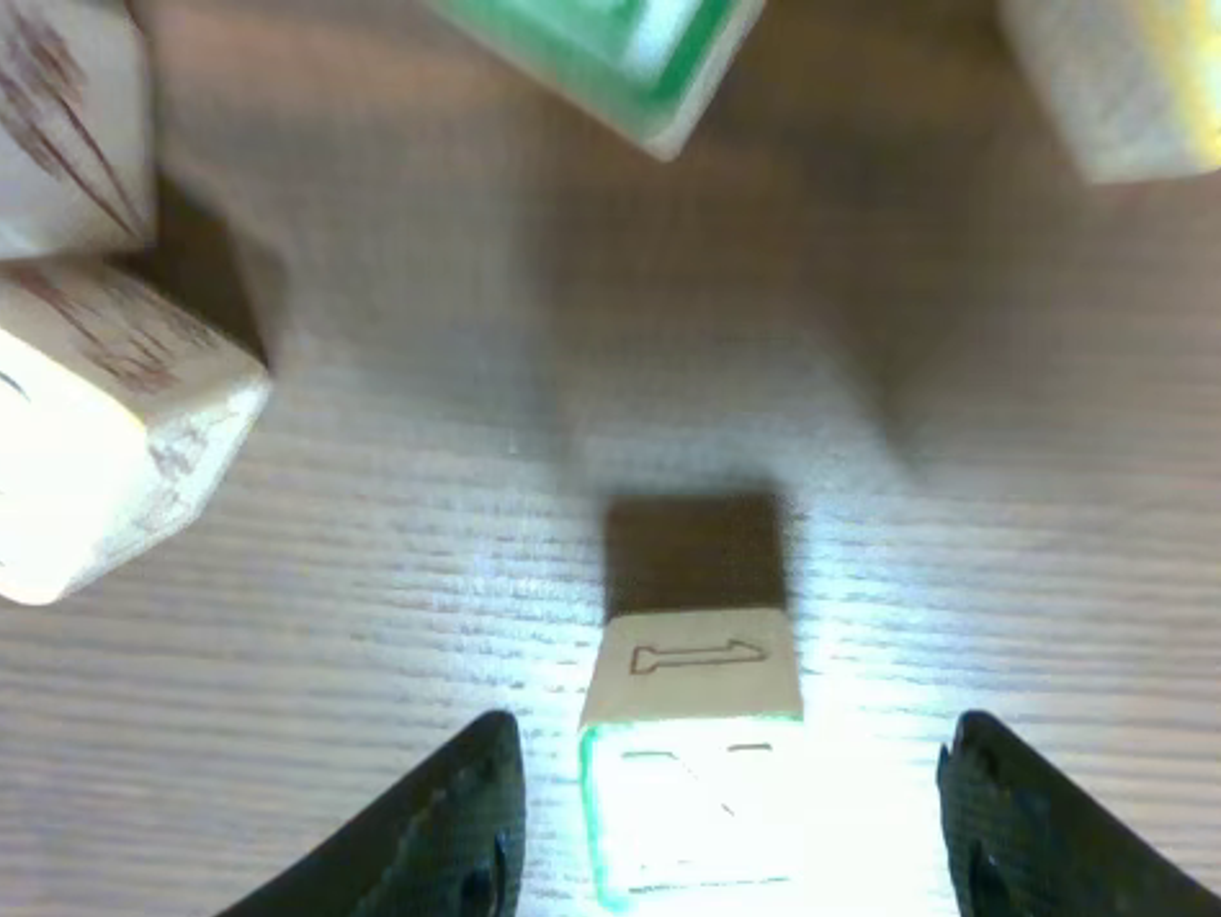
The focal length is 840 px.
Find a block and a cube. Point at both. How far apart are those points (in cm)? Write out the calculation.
Block: at (78, 397), depth ≈ 9.3 cm
Cube: at (689, 732), depth ≈ 10.6 cm
Difference in the image plane ≈ 8.0 cm
Depth difference = 10.6 - 9.3 = 1.3 cm
Total distance = √(difference in the image plane² + depth difference²) = √(8.0² + 1.3²) = 8.1 cm
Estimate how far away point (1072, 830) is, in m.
0.066
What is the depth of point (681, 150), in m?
0.115
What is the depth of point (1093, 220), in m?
0.119
